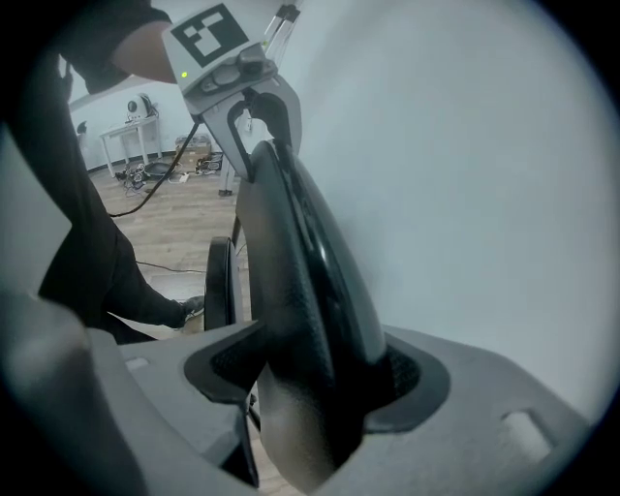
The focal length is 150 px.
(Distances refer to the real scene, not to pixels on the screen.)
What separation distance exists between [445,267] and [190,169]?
2.83 meters

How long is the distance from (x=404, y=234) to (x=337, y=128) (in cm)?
23.2

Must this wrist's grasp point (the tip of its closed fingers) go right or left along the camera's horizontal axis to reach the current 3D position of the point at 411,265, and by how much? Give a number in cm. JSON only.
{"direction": "right", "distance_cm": 11.5}

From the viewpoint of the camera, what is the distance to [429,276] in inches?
4.78

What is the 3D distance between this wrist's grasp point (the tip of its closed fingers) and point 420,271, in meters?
0.13

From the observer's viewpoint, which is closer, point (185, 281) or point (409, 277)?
point (409, 277)

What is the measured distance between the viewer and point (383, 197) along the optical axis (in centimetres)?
16.7

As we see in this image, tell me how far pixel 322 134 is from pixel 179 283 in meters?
1.24

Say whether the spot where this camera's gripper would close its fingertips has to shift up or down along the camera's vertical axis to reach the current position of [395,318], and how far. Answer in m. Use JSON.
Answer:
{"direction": "down", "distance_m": 0.031}

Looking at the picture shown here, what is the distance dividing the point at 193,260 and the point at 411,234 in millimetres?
1349

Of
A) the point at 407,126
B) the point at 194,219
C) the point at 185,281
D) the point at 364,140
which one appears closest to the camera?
the point at 407,126

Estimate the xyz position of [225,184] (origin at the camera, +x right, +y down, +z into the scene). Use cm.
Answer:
(-99.5, -74.7, 143.6)

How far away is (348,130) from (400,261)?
224mm

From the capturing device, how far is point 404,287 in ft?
0.49

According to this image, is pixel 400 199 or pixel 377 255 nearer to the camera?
pixel 400 199

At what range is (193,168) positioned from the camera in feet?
5.55

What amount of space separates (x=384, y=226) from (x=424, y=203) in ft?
0.19

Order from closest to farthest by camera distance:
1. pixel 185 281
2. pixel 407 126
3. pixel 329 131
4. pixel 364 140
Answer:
pixel 407 126, pixel 364 140, pixel 329 131, pixel 185 281

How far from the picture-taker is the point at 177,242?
39.58 inches

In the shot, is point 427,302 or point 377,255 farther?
point 377,255

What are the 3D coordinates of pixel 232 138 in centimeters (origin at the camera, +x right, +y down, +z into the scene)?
(-9.8, -13.6, 13.8)

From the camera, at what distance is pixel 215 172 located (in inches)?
70.10

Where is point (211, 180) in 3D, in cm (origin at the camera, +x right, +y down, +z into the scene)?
(-137.4, -94.6, 164.5)

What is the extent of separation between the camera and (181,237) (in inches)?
41.15

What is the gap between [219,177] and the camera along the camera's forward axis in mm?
1719

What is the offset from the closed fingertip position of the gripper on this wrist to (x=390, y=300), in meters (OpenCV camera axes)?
(0.105, 0.011, 0.058)

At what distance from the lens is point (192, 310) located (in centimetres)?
69.6
